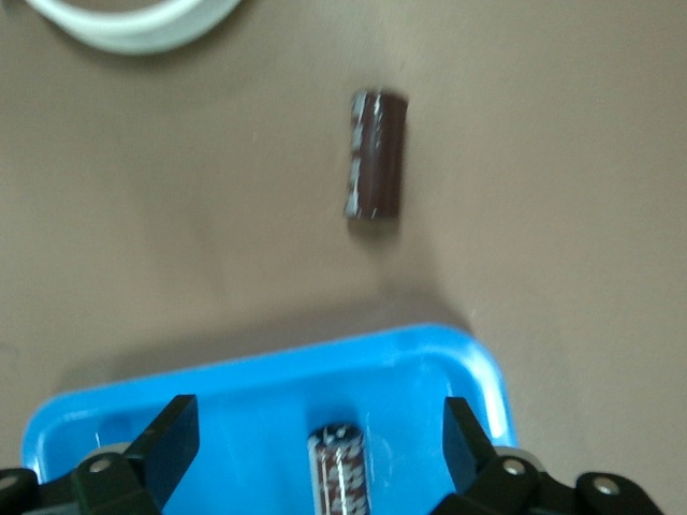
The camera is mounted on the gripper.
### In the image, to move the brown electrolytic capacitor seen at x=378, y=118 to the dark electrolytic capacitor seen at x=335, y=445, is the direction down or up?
down

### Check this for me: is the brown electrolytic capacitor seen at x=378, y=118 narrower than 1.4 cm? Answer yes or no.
No

